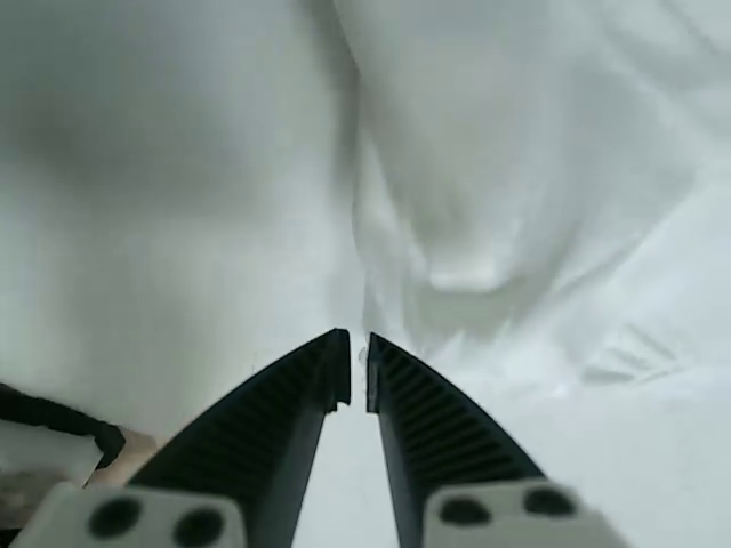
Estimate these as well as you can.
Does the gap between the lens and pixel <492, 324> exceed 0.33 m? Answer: Nope
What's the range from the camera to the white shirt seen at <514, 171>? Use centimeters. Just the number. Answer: 15.0
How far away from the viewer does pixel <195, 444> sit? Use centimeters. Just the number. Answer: 9.0
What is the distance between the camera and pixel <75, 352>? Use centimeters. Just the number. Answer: 17.4
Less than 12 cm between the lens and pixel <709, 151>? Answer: Nope
